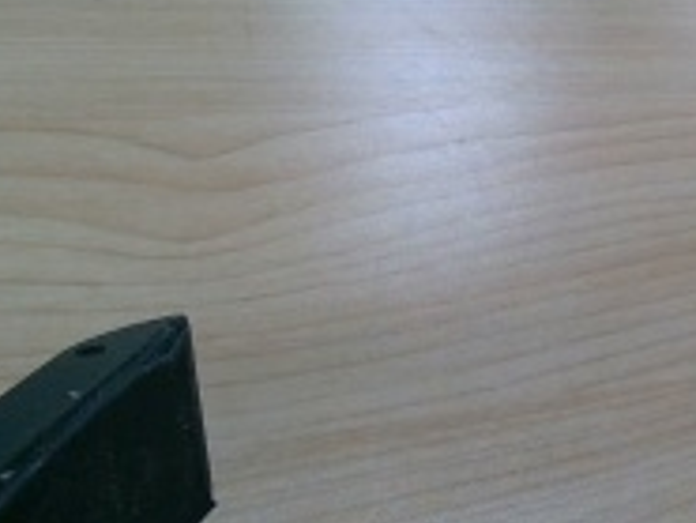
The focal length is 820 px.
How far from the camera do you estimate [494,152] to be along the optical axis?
0.613ft

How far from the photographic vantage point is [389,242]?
0.165 m

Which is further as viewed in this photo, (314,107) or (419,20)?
(419,20)

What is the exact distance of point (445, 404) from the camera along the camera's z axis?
0.451 ft

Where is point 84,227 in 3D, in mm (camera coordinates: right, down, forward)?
(-48, -6, 167)

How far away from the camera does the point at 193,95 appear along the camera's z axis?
19.8 cm

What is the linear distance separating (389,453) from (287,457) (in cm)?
1.6

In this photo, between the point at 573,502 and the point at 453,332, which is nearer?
the point at 573,502

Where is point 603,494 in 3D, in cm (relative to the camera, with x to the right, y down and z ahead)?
(4.1, 3.7, 12.4)

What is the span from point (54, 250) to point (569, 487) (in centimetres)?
10.2

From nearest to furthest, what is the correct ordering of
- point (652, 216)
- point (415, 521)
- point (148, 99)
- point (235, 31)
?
point (415, 521)
point (652, 216)
point (148, 99)
point (235, 31)

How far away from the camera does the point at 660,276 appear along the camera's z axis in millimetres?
160

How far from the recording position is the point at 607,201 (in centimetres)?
17.6

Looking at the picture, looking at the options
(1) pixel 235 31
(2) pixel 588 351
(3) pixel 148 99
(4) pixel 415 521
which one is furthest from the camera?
(1) pixel 235 31

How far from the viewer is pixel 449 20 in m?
0.227

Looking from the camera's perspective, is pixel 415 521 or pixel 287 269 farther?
pixel 287 269

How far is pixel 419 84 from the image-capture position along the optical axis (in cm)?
20.5

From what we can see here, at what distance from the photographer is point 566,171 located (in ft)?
0.599

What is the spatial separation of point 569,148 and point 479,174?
0.025 metres

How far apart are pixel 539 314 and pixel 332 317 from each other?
0.039m

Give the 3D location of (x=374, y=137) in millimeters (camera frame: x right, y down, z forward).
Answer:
(7, -28, 189)

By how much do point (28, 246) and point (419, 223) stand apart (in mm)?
72

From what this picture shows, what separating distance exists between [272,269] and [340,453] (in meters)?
0.042
